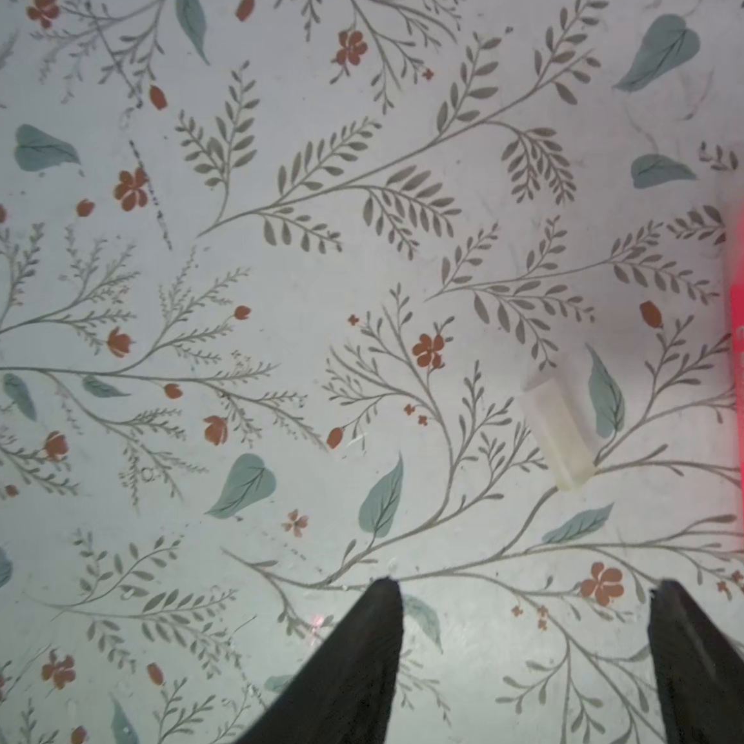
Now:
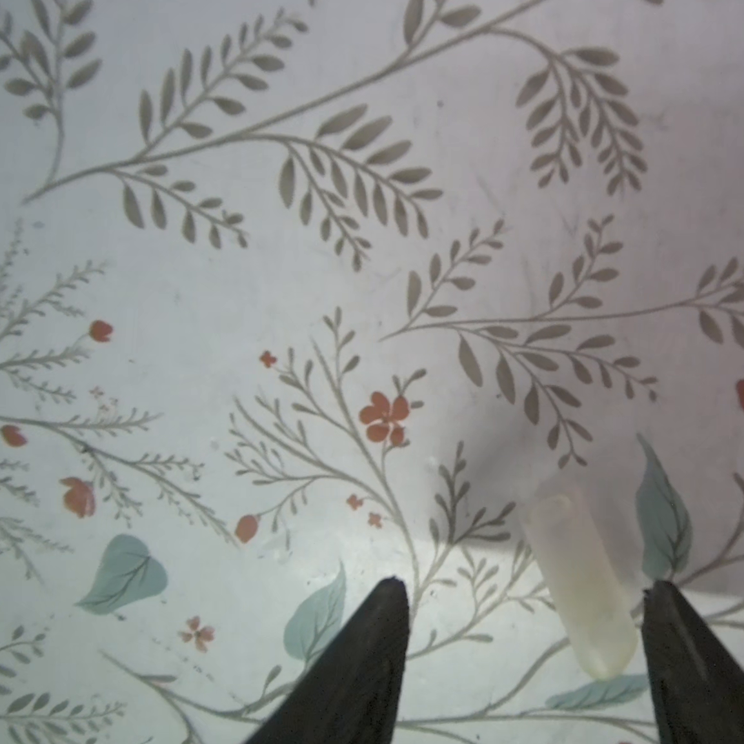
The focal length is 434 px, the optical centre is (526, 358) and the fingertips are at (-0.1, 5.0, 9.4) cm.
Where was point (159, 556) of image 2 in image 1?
[271, 466]
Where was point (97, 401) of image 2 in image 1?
[235, 360]
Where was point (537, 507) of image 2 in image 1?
[528, 398]
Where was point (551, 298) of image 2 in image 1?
[528, 266]
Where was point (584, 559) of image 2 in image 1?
[560, 429]
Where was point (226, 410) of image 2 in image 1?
[324, 356]
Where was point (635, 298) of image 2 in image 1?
[576, 261]
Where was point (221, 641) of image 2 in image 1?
[313, 526]
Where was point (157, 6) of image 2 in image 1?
[293, 119]
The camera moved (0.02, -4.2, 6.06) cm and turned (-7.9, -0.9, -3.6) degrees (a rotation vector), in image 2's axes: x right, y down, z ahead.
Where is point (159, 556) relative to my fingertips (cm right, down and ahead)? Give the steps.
Same point in image 1: (271, 466)
Lens distortion: small
Without the rotation = (271, 466) rotated by (7.9, 0.9, 3.6) degrees = (281, 388)
Shift in y = 388 - 556 = -168 px
Pixels from centre = 388 - 358 = 30 px
Depth = (focal length × move down - pixels from centre × move ahead) / shift = (434 × (-4.2) - 30 × 6.06) / (-168) = (-1822.8 - 181.8) / (-168) = -2004.6 / (-168) = 11.9 cm
Right of the camera ≈ -10.1 cm
Down from the camera ≈ 5.1 cm
From the fingertips = (right, down, depth) - fingertips = (-10.1, 5.1, 11.9) - (-0.1, 5.0, 9.4) = (-10.0, 0.1, 2.5) cm
Is that point where the fingertips would close? no
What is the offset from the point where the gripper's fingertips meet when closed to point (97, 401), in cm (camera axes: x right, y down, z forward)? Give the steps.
Same point in image 1: (235, 360)
Lens distortion: small
Without the rotation = (235, 360) rotated by (7.9, 0.9, 3.6) degrees = (244, 282)
Shift in x = 244 - 97 = 147 px
Pixels from centre = 244 - 526 = -282 px
Depth = (focal length × move right - pixels from centre × move ahead) / shift = (434 × 0.02 - (-282) × 6.06) / 147 = (8.68 - (-1708.92)) / 147 = 1717.6 / 147 = 11.7 cm
Right of the camera = (x - centre x) × depth / focal length = (97 - 526) × 11.7 / 434 = -11.6 cm
Down from the camera = (y - centre y) × depth / focal length = (401 - 358) × 11.7 / 434 = 1.2 cm
From the fingertips = (right, down, depth) - fingertips = (-11.6, 1.2, 11.7) - (-0.1, 5.0, 9.4) = (-11.5, -3.8, 2.3) cm
Is that point where the fingertips would close? no
